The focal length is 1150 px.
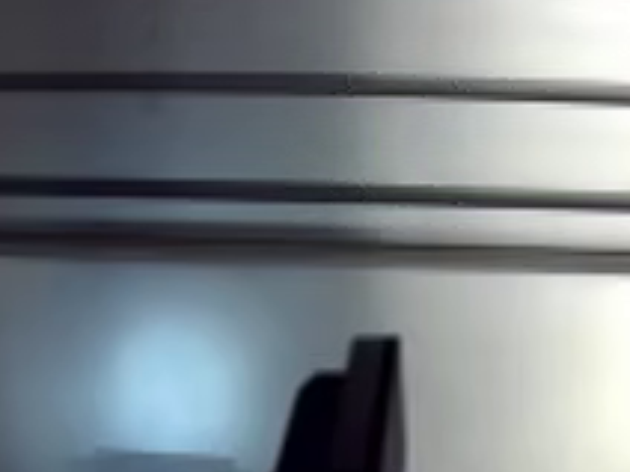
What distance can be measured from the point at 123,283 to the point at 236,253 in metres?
0.055

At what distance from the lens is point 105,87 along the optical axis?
19.99 inches

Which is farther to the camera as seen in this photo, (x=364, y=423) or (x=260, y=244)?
(x=260, y=244)

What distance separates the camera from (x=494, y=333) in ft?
1.698

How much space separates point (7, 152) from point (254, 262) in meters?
0.128

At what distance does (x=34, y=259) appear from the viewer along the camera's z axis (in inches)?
20.69

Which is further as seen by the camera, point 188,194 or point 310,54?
point 188,194

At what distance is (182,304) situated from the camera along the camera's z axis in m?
0.525

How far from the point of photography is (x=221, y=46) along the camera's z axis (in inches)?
19.40

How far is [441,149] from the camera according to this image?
500 millimetres

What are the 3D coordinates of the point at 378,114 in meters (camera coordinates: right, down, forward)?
(0.028, -0.053, 0.497)

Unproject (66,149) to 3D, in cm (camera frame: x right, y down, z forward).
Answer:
(-11.5, -3.9, 51.8)

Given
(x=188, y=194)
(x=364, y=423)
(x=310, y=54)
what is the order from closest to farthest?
1. (x=364, y=423)
2. (x=310, y=54)
3. (x=188, y=194)

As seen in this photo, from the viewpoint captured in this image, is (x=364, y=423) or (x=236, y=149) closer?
(x=364, y=423)

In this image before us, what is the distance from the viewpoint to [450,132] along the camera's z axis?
49.7 centimetres

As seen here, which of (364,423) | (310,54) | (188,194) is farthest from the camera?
(188,194)

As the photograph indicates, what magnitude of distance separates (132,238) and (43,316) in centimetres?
5.9

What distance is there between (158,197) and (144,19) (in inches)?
3.27

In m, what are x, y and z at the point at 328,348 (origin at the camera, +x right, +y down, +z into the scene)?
(0.006, 0.052, 0.527)

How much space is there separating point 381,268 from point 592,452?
141mm

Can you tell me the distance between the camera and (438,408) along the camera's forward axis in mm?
535

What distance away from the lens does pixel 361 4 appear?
48.0 cm

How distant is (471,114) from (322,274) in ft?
0.320
